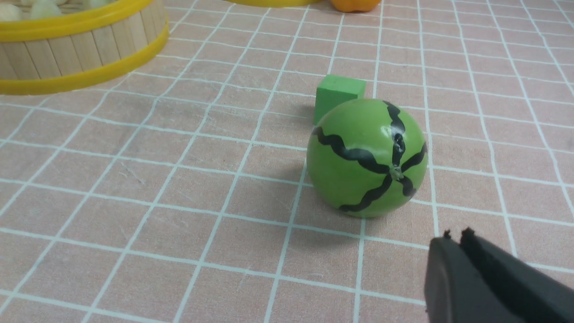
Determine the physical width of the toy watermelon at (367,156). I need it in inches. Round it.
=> Roughly 3in.
